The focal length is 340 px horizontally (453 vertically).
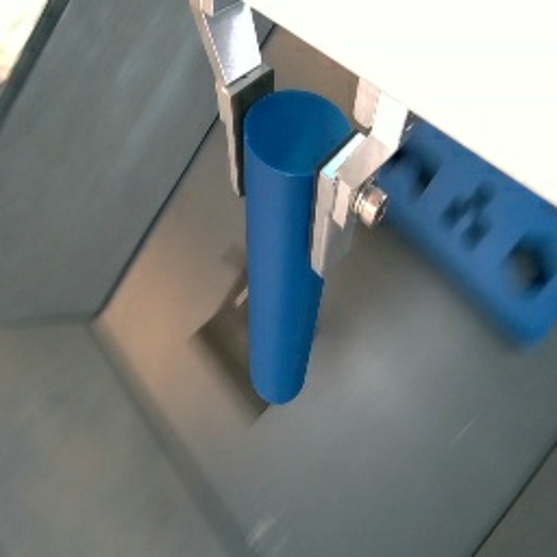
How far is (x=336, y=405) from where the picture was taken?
428 millimetres

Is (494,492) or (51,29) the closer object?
(494,492)

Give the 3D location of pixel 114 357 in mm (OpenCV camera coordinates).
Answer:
(-244, 92, 523)

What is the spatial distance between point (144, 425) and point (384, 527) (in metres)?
0.333

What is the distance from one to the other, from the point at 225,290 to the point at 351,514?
271 mm

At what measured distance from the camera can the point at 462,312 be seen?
395 millimetres

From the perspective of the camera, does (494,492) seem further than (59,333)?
No

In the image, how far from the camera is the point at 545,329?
32.9 centimetres

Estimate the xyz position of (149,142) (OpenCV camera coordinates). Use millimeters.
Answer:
(-177, -147, 486)

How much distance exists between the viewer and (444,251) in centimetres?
36.1

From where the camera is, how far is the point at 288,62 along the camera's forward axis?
0.485 metres

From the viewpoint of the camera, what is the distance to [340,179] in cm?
10.6

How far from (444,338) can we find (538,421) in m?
0.111

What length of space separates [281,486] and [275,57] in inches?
17.57

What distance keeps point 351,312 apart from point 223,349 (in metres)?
0.172

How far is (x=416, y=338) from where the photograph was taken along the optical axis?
1.336 ft

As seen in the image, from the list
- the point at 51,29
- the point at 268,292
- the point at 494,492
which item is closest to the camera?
the point at 268,292

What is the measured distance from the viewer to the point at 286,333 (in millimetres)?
177

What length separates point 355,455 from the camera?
0.416 meters

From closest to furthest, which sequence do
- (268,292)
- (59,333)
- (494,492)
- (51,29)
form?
(268,292)
(494,492)
(51,29)
(59,333)

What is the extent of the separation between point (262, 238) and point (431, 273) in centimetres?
33.3

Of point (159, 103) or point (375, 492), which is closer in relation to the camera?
point (375, 492)

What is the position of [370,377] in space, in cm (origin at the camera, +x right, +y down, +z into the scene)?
(12.2, 9.2, 41.9)
